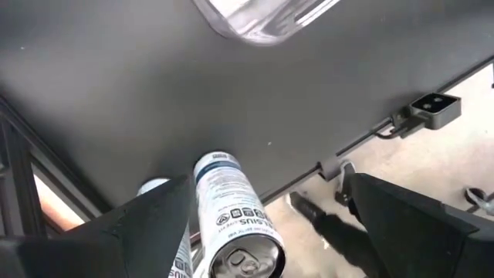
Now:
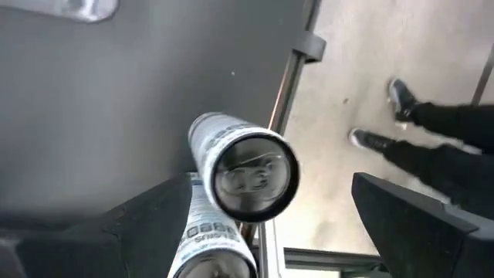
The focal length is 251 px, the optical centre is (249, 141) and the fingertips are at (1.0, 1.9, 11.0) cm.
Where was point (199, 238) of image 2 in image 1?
[173, 272]
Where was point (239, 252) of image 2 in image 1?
out of view
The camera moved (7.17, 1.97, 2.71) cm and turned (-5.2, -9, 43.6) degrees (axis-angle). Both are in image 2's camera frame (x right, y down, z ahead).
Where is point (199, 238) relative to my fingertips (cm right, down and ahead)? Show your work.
Match in image 1: (173, 272)
Lens distortion: small
With the camera's turn undone = (173, 272) rotated by (5.2, 9, -43.6) degrees = (310, 247)
Disparity in x = 310 − 199 = 111 px
Pixels from centre = 310 − 249 = 61 px
Depth = (focal length × move right − pixels from centre × move ahead) / disparity = (251 × 7.17 − 61 × 2.71) / 111 = (1799.67 − 165.31) / 111 = 1634.36 / 111 = 14.7 cm
Right of the camera = (x − centre x) × depth / focal length = (199 − 249) × 14.7 / 251 = -2.9 cm
Down from the camera = (y − centre y) × depth / focal length = (238 − 141) × 14.7 / 251 = 5.7 cm
From the fingertips = (right, down, depth) − fingertips = (-2.9, 5.7, 14.7) − (1.0, 1.9, 11.0) = (-3.9, 3.8, 3.7) cm
Would the fingertips close on that exact spot? no
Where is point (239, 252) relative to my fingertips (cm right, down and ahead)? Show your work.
Match in image 1: out of view, so can't triangulate
Estimated depth ≈ 15.5 cm
Right of the camera = (x − centre x) × depth / focal length = (239 − 249) × 15.5 / 251 = -0.6 cm
Down from the camera = (y − centre y) × depth / focal length = (252 − 141) × 15.5 / 251 = 6.9 cm
From the fingertips = (right, down, depth) − fingertips = (-0.6, 6.9, 15.5) − (1.0, 1.9, 11.0) = (-1.6, 5.0, 4.5) cm
Would the fingertips close on that exact spot? no
